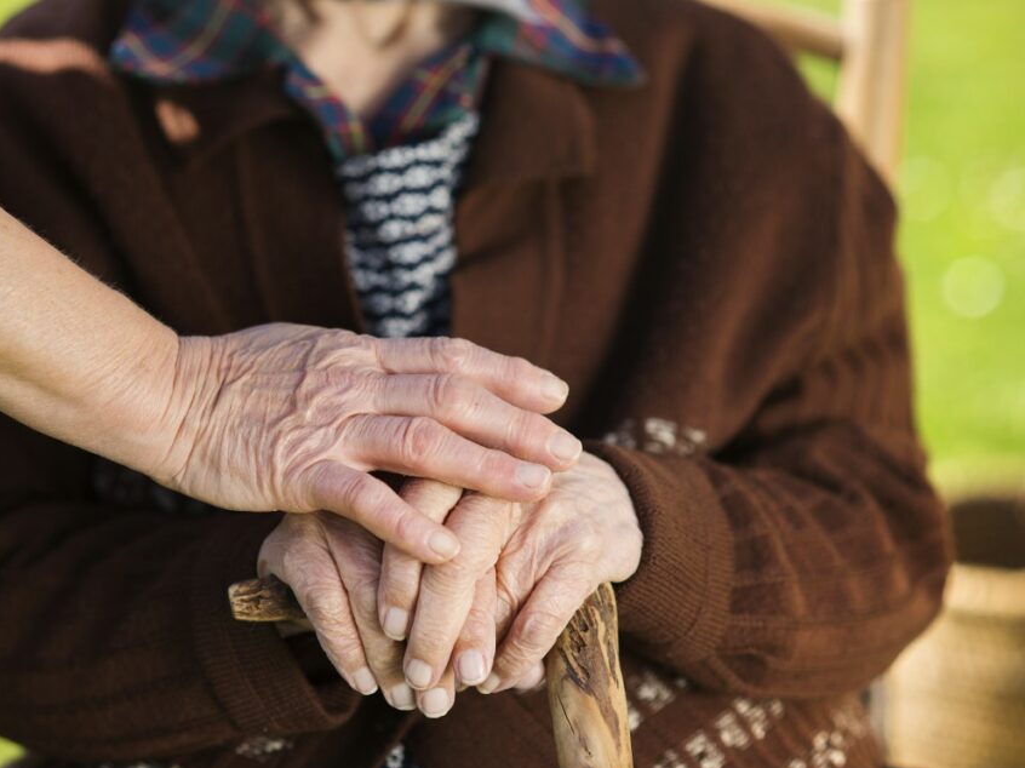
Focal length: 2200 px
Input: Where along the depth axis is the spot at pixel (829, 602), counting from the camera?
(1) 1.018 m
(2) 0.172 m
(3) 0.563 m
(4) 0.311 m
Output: (1)
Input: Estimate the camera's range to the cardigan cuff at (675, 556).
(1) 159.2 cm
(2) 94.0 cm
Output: (2)
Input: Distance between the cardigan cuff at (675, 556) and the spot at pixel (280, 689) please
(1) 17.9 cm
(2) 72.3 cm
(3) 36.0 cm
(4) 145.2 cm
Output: (1)
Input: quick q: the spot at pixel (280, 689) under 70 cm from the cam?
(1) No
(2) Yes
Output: (1)
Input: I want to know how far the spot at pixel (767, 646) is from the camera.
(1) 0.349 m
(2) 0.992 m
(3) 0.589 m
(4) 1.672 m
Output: (2)
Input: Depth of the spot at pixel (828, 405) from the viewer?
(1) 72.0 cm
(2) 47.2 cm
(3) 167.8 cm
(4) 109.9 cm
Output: (4)
